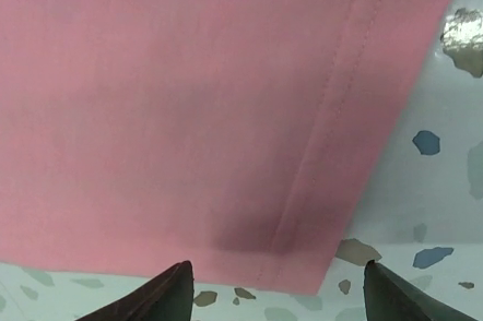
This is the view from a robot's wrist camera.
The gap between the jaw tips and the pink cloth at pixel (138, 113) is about 71 mm.
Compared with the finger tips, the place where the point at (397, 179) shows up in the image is higher.
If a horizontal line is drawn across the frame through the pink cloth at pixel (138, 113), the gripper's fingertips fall below it.
